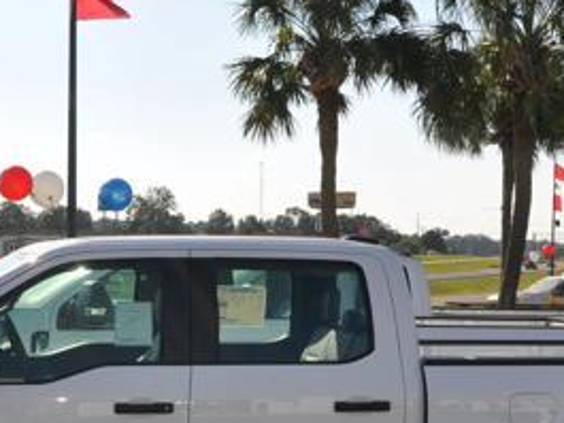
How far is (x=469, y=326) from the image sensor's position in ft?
18.5

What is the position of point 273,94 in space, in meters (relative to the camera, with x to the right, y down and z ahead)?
(-0.17, -2.13, 18.90)

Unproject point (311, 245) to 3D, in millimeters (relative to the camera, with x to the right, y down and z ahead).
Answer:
(137, 161, 4836)

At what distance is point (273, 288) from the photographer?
4846 mm

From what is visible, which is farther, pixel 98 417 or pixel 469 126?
pixel 469 126

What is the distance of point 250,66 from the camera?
62.7 feet

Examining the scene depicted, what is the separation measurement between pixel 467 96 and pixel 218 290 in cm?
1656

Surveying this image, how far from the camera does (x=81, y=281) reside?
4.61m

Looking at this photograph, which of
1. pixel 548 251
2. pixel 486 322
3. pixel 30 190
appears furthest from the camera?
pixel 548 251

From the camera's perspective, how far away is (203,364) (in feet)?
14.7

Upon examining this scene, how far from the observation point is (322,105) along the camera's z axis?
1902cm

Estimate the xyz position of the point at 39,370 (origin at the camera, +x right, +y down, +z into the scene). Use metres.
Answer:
(-1.06, 0.70, 4.39)

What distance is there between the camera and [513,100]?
20.5 m

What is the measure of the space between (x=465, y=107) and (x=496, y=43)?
52.8 inches

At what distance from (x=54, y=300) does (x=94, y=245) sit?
311 mm

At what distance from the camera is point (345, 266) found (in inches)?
190

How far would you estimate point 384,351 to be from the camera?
4.62 metres

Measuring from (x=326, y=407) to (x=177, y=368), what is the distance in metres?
0.67

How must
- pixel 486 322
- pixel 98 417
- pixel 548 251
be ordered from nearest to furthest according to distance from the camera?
pixel 98 417, pixel 486 322, pixel 548 251

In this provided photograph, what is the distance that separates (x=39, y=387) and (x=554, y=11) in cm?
1755

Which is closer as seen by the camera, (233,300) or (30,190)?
(233,300)

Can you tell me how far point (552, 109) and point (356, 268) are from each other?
16.1 m
